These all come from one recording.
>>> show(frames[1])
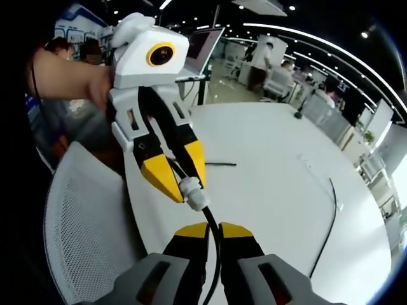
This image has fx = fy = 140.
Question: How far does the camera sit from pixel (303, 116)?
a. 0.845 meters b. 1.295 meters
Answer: a

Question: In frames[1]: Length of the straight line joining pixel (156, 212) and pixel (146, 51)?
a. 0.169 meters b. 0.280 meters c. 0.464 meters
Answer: b

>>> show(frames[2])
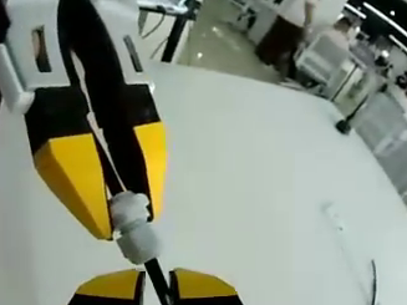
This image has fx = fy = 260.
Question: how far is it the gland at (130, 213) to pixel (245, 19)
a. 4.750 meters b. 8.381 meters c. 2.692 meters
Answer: a

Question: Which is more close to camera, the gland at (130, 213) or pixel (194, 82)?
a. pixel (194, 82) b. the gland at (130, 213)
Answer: b

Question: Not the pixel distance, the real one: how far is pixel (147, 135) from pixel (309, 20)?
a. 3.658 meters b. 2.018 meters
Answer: a

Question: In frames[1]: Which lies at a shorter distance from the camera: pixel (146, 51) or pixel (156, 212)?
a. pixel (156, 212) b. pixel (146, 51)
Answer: b

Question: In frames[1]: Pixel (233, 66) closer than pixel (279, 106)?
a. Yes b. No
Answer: b

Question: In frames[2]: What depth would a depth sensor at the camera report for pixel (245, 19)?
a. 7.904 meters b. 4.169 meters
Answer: b

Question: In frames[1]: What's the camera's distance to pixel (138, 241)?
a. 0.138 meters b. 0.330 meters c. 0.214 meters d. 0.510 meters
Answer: c

